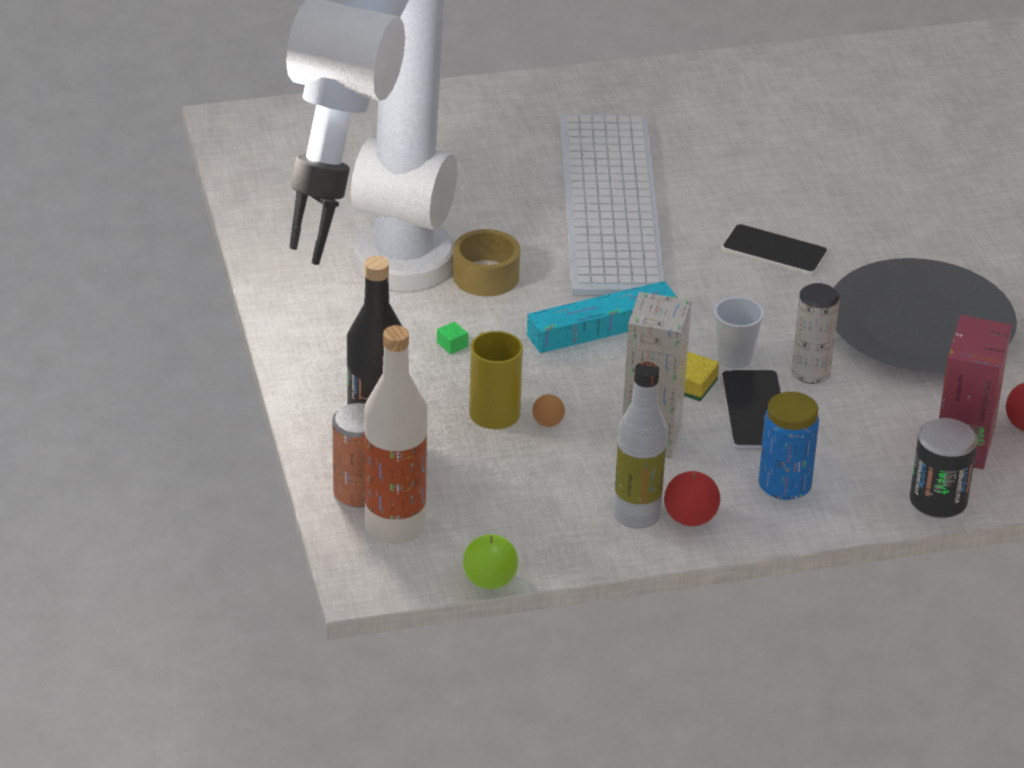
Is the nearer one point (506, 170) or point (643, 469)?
point (643, 469)

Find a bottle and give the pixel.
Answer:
(395, 448)

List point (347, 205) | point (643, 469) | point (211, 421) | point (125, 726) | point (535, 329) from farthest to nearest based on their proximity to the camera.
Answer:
point (211, 421)
point (125, 726)
point (347, 205)
point (535, 329)
point (643, 469)

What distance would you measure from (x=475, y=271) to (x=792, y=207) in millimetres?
510

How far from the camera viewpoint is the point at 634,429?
3.70 m

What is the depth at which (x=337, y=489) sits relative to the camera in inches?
149.74

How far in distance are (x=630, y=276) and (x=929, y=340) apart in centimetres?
42.0

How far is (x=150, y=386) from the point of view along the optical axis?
5430 millimetres

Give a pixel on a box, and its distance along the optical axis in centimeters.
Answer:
(587,318), 406.9 centimeters

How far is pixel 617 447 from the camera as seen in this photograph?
12.295 ft

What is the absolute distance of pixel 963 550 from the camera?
5.14 metres

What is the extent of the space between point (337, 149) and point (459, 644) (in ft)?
4.50

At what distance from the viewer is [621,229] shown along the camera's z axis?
4269 mm

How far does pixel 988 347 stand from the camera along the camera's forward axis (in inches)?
150.70

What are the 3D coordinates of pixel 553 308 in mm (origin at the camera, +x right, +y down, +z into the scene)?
(56, -102, 4085)

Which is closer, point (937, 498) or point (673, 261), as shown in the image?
point (937, 498)

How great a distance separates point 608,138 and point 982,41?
674mm

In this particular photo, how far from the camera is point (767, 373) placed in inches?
158.80

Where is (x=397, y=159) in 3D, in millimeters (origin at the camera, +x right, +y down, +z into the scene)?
(-154, -302, 4071)
